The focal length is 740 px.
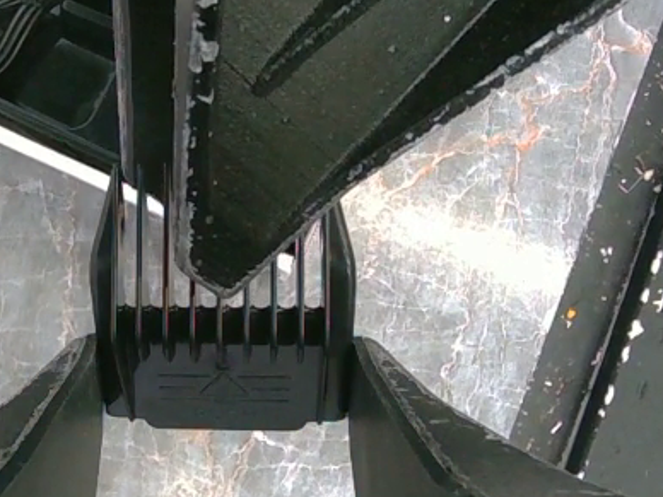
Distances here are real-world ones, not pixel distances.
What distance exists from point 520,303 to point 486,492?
29.6 centimetres

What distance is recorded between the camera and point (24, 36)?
1.071ft

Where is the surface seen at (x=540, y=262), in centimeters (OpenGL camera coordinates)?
(9.7, -0.7, -36.5)

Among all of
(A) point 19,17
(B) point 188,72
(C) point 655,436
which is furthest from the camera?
(C) point 655,436

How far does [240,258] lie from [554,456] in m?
0.29

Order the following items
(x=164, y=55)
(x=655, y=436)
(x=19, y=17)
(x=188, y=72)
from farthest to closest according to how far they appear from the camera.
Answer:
(x=655, y=436) > (x=19, y=17) > (x=164, y=55) > (x=188, y=72)

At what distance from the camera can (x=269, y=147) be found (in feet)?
0.35

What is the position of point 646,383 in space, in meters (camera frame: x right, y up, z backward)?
(0.145, -0.063, -0.363)

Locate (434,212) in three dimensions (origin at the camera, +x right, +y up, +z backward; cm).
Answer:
(4.8, 1.7, -36.2)

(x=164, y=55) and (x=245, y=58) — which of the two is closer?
(x=245, y=58)

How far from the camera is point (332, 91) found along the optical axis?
0.11m

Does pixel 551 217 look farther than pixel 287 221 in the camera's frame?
Yes

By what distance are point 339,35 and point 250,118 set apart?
17 millimetres

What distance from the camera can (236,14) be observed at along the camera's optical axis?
0.310 ft

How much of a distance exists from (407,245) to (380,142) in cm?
24.7

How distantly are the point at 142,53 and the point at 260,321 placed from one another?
2.06 inches

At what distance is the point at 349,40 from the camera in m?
0.10

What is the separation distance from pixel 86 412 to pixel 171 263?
32 millimetres

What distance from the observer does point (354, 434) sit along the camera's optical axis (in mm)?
135

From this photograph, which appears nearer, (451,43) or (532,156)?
(451,43)

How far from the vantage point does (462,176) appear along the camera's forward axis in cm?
36.5

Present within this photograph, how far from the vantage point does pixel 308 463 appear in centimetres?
34.5

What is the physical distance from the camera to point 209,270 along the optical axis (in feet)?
0.38
